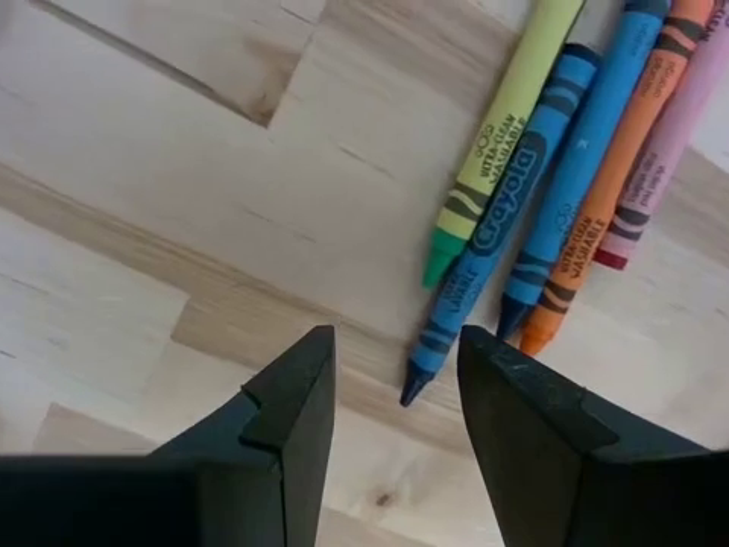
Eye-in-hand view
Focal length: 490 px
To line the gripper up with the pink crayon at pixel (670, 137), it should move 6 cm to the right and 4 cm up.
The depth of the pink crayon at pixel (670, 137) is 11 cm.
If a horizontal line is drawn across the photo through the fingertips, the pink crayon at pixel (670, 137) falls above it.
